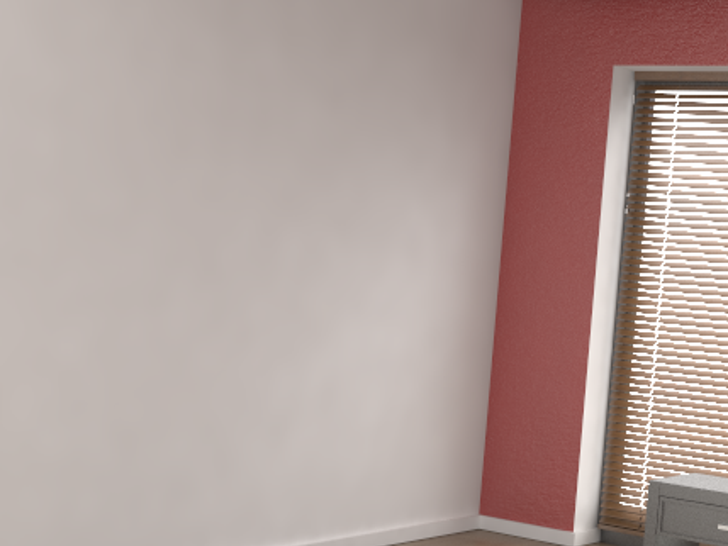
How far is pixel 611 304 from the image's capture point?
6596 millimetres

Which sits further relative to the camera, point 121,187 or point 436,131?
point 436,131

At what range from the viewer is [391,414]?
623 centimetres

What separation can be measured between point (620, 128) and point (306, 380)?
186 cm

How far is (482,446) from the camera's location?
22.2 feet

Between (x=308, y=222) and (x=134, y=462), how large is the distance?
3.78 feet

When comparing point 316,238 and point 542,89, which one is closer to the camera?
point 316,238

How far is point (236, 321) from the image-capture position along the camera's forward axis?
5475 mm

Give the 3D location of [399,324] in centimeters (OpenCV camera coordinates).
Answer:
(15, 21, 622)

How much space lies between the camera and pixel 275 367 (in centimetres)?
566

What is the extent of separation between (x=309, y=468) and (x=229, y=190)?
116 cm

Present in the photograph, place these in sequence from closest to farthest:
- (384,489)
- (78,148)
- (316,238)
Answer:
(78,148)
(316,238)
(384,489)

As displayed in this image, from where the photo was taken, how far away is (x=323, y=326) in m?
5.85

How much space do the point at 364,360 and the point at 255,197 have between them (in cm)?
92

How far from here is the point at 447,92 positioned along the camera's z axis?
6.37 metres

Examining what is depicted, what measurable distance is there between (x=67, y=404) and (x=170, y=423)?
1.51ft

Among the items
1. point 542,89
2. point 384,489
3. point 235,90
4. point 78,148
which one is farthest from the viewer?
point 542,89

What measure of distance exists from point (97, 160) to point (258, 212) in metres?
0.77

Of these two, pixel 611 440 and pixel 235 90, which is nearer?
pixel 235 90

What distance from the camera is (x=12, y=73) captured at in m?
4.66

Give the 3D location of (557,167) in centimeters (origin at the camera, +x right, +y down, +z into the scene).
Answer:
(85, -47, 661)

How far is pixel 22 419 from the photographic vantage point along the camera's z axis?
15.7 ft

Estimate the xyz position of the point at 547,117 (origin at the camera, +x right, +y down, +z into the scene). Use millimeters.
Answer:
(812, -690, 6653)
